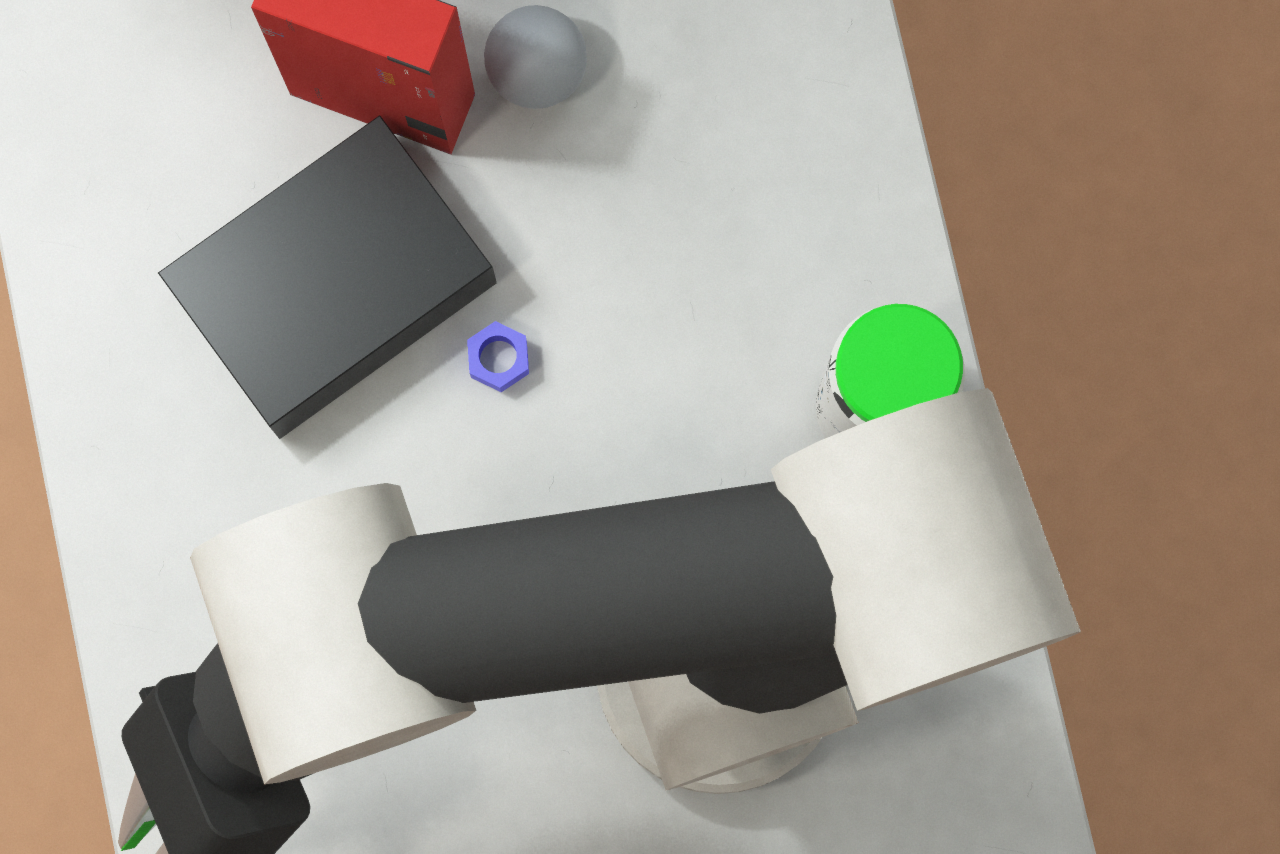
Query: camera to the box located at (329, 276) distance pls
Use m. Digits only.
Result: 1.61
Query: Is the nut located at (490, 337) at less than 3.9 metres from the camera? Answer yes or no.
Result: Yes.
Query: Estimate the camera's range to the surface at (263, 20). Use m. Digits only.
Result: 1.52
